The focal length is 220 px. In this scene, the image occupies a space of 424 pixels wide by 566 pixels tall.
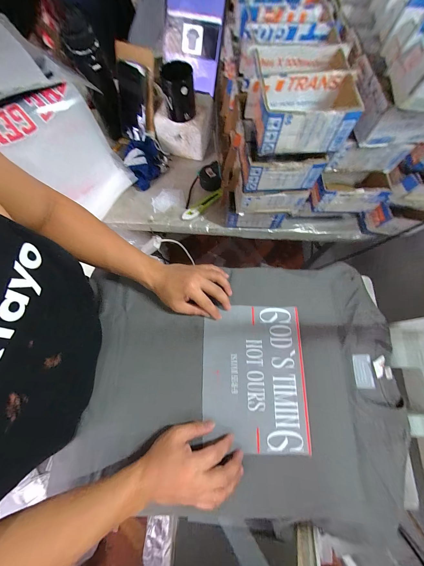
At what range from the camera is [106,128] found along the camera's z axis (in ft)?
2.374

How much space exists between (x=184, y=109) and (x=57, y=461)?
2.700 ft

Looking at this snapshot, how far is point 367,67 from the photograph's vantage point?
15.68 inches

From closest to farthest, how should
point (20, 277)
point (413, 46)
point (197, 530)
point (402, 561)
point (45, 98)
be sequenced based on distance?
1. point (20, 277)
2. point (413, 46)
3. point (45, 98)
4. point (197, 530)
5. point (402, 561)

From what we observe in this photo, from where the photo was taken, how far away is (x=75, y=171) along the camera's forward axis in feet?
1.869

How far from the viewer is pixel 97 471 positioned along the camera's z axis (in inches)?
13.93

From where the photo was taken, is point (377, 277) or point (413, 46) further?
point (377, 277)

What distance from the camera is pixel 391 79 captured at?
13.87 inches

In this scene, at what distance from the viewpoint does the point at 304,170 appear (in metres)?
0.436

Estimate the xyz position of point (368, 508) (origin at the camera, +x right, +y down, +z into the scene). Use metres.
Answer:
(0.244, 0.352, 0.342)

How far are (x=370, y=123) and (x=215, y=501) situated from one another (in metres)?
0.675

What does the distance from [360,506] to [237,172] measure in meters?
0.663

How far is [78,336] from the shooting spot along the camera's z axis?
31.5 cm

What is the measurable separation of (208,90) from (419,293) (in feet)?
3.234

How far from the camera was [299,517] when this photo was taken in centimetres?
34.3

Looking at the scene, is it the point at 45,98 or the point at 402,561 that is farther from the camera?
the point at 402,561

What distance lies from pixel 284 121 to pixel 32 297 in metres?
0.426

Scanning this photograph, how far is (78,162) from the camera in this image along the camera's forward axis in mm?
565

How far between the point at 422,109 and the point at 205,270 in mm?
434

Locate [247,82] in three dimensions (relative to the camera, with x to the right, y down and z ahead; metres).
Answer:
(0.072, -0.404, 0.441)

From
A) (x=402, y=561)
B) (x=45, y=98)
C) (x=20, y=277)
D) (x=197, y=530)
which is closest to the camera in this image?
(x=20, y=277)

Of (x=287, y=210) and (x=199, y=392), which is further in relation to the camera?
(x=287, y=210)

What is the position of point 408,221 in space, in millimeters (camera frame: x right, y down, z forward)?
(519, -163, 575)
